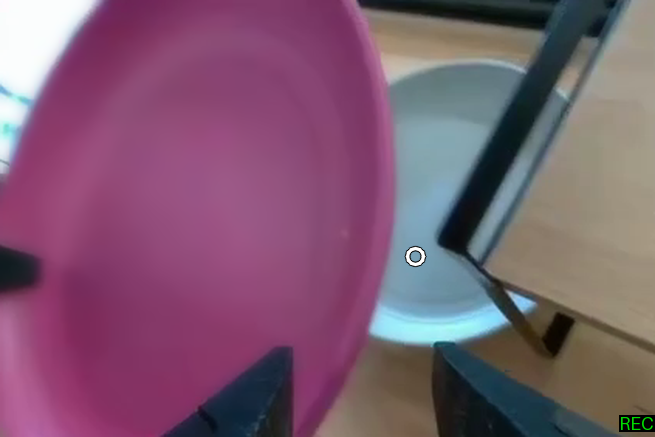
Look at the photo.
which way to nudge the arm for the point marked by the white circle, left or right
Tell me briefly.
Easy: right.
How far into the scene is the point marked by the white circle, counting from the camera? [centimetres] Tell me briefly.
About 34.1 centimetres.
